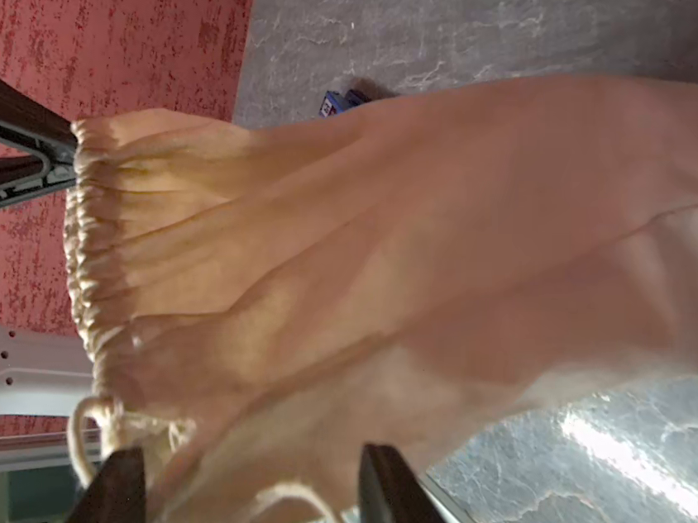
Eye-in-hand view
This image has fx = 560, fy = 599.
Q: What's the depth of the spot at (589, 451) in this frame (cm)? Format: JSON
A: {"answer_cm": 37}
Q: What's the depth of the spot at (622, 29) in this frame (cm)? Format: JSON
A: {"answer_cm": 34}
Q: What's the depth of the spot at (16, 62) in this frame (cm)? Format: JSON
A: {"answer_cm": 63}
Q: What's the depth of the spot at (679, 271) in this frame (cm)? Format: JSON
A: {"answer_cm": 21}
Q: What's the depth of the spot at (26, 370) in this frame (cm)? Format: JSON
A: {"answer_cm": 40}
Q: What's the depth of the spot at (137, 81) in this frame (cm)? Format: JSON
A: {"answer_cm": 72}
